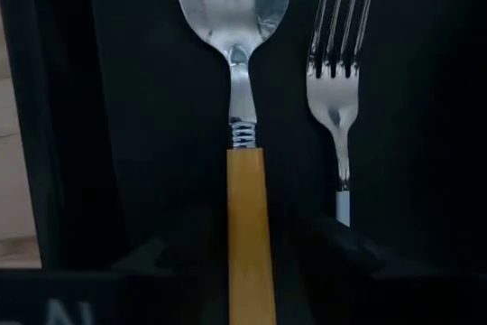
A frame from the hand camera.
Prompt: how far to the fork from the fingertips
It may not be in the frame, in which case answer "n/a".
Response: 5.5cm.

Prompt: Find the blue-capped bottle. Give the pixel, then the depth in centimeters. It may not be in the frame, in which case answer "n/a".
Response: n/a

